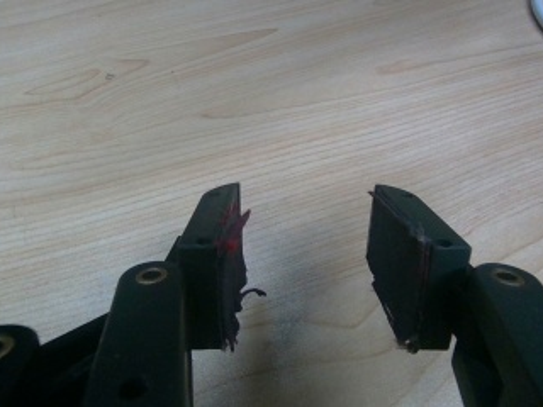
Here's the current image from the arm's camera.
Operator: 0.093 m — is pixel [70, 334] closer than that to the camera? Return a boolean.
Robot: True
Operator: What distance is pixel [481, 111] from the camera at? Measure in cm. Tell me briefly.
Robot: The z-distance from the camera to pixel [481, 111] is 16.9 cm.
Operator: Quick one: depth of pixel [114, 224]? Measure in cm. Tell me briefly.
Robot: The distance between the lens and pixel [114, 224] is 14.0 cm.
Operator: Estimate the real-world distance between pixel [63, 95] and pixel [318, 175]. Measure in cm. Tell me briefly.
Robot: Going straight from pixel [63, 95] to pixel [318, 175] covers 13.1 cm.
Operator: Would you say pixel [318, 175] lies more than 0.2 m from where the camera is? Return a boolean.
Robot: False
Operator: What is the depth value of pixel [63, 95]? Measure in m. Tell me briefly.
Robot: The z-distance from the camera to pixel [63, 95] is 0.180 m.
